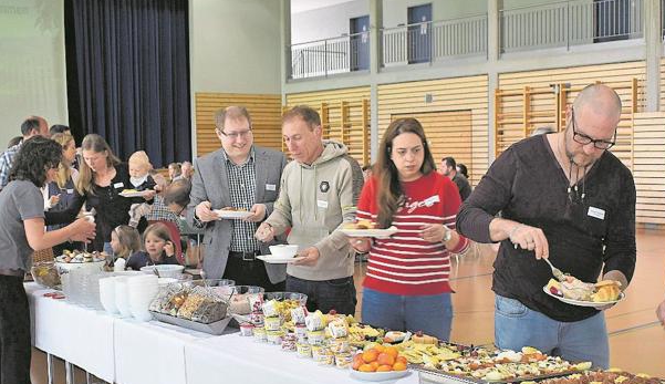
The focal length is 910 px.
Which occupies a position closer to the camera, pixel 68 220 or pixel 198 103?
pixel 68 220

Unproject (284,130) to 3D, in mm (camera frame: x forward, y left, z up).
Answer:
(3708, 194, 251)

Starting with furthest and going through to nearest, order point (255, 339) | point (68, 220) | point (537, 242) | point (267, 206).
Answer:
1. point (68, 220)
2. point (267, 206)
3. point (255, 339)
4. point (537, 242)

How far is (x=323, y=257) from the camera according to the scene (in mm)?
3557

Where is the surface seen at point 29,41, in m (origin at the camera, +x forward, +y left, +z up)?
(16.84, 5.61, 2.78)

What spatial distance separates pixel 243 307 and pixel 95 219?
291 cm

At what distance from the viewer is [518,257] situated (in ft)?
8.91

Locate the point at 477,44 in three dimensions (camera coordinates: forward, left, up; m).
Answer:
(21.51, -3.38, 3.42)

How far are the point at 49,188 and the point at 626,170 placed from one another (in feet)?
13.8

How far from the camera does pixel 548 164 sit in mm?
2700

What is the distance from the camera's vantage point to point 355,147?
1957 centimetres

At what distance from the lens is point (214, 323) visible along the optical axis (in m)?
3.24

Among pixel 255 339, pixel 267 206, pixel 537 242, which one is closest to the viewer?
pixel 537 242

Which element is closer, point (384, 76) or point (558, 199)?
point (558, 199)

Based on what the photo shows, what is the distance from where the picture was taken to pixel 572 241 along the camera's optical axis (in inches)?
106

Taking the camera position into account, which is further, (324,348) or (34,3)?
(34,3)

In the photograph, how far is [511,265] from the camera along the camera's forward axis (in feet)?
8.96

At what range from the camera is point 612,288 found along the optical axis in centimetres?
248

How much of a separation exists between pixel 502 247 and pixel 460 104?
1498 cm

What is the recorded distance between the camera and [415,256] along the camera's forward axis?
10.9ft

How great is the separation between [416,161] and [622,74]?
1309 cm

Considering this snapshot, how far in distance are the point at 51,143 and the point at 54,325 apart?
86cm

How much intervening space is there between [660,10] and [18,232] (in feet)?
43.3
